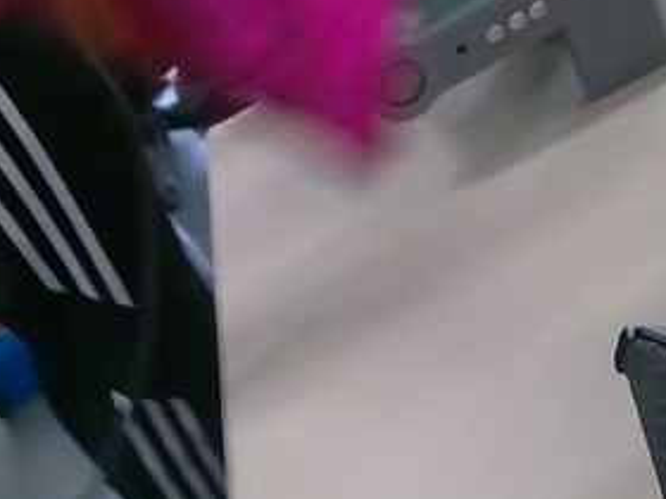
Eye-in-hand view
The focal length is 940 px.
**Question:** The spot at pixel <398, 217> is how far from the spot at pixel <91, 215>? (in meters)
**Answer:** Roughly 0.444 m in a straight line.

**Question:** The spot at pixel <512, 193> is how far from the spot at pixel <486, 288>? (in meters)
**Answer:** Roughly 0.063 m in a straight line.

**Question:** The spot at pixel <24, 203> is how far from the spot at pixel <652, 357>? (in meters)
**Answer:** Roughly 0.781 m in a straight line.

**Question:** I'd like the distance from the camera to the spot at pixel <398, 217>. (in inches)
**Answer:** Maybe 18.9 in.

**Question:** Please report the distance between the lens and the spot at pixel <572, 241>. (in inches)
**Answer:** Roughly 16.1 in from the viewpoint.

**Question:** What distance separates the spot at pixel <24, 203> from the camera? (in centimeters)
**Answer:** About 81.8 cm from the camera.

